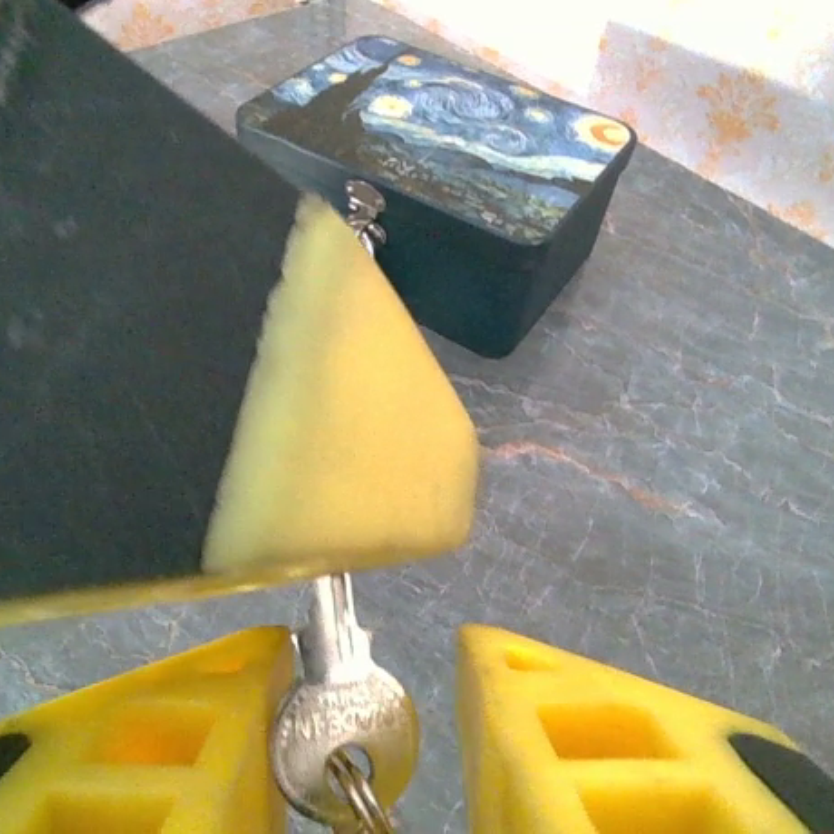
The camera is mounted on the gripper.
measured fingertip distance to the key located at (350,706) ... 0.02 m
